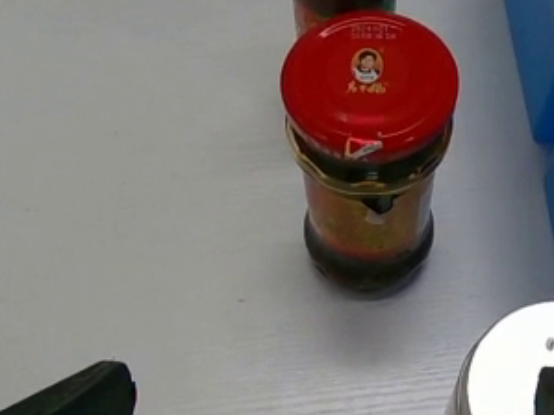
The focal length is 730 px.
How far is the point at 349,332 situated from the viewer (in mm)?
364

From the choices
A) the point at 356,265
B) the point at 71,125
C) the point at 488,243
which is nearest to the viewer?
the point at 356,265

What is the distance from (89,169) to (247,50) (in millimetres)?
120

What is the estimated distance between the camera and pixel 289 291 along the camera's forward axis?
1.244 ft

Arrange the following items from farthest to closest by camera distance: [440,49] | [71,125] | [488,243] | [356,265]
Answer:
[71,125] > [488,243] > [356,265] > [440,49]

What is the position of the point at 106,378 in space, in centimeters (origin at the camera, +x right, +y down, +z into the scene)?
(-3.2, 3.3, 14.0)

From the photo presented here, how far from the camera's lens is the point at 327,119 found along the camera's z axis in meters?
0.264

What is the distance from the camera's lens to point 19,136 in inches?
17.72

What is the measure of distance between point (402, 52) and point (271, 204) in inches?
5.97

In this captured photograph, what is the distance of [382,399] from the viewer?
34.4 centimetres

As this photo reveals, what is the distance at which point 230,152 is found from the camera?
0.428 metres

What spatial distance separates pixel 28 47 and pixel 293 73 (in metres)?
0.267

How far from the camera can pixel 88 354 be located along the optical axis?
14.72 inches

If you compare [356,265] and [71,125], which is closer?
[356,265]

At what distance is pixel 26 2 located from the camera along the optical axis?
0.504m

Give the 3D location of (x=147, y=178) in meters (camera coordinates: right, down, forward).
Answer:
(-0.072, -0.015, 0.425)

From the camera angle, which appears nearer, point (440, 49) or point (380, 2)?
point (440, 49)

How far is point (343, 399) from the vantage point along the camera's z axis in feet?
1.136

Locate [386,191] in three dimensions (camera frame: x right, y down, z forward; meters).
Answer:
(0.042, -0.006, 0.280)

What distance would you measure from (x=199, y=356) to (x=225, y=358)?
0.013 m

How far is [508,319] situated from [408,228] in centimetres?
11.8

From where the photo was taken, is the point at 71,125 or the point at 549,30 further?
the point at 71,125

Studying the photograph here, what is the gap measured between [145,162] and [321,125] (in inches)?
7.47
